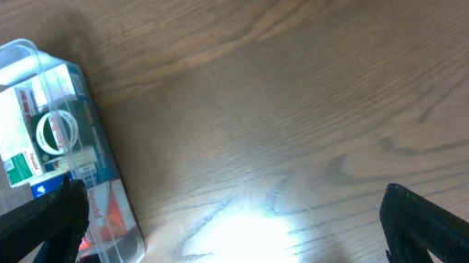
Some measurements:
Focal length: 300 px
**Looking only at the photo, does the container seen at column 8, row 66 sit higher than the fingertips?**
Yes

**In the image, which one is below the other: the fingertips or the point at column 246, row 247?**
The point at column 246, row 247

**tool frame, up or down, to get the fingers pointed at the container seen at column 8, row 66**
Down

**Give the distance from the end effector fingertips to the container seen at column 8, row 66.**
About 404 mm

